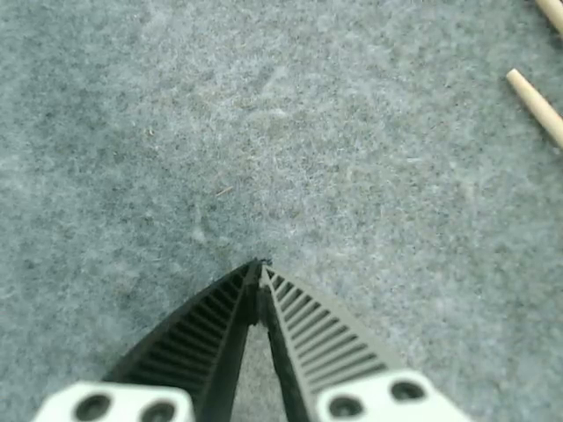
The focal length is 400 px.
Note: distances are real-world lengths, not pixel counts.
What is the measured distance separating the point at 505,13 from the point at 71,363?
0.640 ft

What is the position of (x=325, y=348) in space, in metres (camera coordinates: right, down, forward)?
(0.009, 0.030, 0.085)

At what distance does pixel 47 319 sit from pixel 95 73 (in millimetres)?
88

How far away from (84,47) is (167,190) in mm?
62

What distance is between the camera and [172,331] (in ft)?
0.305

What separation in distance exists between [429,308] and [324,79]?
0.286ft

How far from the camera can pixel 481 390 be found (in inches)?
5.13

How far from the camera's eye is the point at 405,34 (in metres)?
0.144

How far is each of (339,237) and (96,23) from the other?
11.8 centimetres

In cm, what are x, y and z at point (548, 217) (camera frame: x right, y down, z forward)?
(9.1, 0.3, 13.6)

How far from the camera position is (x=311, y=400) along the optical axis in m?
0.072

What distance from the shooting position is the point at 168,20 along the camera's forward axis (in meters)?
0.146

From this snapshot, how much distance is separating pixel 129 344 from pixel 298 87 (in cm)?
10.6

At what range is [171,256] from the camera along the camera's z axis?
13.6 cm

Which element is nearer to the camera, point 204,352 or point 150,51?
point 204,352

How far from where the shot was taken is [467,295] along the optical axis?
134mm

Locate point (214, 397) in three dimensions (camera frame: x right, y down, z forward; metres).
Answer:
(-0.014, 0.039, 0.082)

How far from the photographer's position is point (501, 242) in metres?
0.136

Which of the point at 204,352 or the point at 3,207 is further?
the point at 3,207

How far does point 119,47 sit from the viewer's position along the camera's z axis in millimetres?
145
